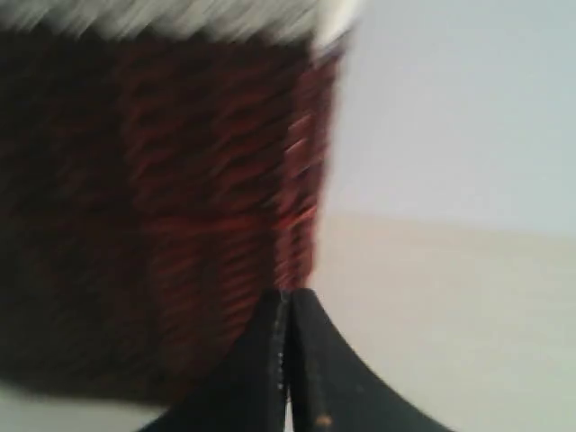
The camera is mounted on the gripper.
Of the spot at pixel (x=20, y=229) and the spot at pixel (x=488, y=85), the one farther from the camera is the spot at pixel (x=488, y=85).
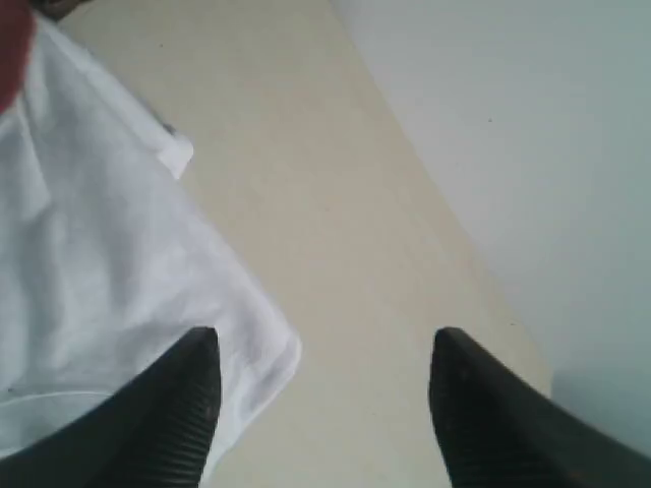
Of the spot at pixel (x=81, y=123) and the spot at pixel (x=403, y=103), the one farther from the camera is the spot at pixel (x=403, y=103).
